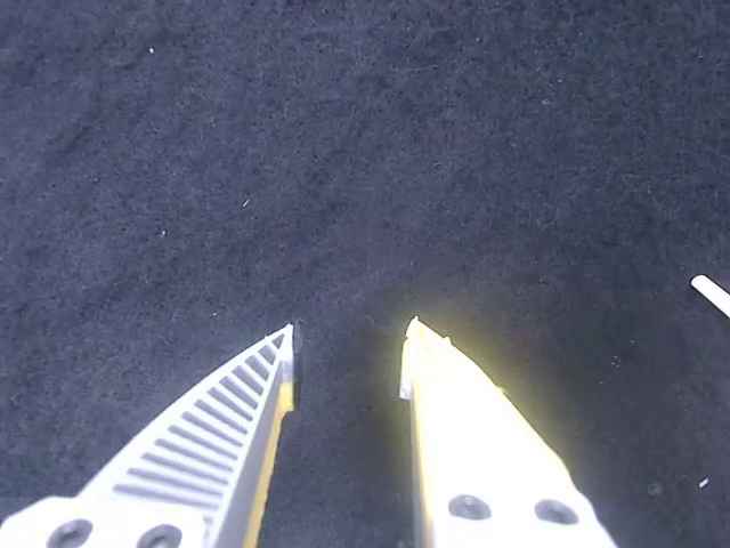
**Pixel <431, 230> is how far from the camera? A rough figure will do.**
~163 millimetres

**Pixel <513, 232> to pixel <365, 396>, how far? A rough figure will do.**
~70 millimetres

**So is pixel <332, 509> further from the camera than 70 millimetres, would you say?**
yes

